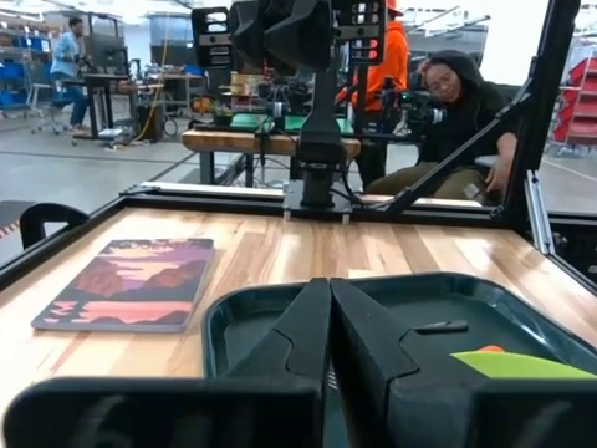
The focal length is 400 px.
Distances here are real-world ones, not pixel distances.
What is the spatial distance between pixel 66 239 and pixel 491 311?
580 mm

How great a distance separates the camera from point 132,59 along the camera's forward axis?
5295 mm

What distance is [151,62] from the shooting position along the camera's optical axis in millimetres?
5272

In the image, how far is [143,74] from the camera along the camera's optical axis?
5.311 meters

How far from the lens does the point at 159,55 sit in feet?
17.224

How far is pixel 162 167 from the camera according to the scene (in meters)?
4.385

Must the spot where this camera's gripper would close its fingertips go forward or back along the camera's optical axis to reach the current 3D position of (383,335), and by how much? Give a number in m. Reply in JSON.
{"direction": "back", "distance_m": 0.038}

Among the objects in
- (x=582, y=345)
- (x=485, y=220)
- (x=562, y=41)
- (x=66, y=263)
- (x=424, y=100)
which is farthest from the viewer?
(x=424, y=100)

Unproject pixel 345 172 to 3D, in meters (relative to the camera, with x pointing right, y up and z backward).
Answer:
(0.085, 0.094, -0.740)

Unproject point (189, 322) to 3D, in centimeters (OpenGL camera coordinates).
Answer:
(-11.4, -10.4, -42.0)

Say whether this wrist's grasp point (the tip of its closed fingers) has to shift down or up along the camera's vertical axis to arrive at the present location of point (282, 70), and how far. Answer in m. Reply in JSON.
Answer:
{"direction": "up", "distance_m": 0.169}

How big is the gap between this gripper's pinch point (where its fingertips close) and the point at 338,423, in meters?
0.238

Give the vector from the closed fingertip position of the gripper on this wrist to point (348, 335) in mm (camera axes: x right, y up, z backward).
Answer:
(1, -3, 28)

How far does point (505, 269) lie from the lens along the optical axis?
584 millimetres

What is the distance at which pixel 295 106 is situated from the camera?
1.976 m

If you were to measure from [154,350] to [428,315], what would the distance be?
293mm

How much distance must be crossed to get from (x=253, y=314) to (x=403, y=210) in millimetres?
413

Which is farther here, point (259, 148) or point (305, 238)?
point (259, 148)

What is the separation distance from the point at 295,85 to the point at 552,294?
5.459 feet

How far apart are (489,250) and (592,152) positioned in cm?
602.1

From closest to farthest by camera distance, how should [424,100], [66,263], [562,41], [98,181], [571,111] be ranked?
[66,263], [562,41], [424,100], [98,181], [571,111]

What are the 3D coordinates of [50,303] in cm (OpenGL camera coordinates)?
(-27.2, -8.7, -43.4)

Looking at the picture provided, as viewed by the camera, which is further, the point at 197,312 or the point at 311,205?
the point at 311,205

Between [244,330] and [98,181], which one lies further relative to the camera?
[98,181]

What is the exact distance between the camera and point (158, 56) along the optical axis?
17.241 ft

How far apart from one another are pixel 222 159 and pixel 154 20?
4.066 meters

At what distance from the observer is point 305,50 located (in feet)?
1.143
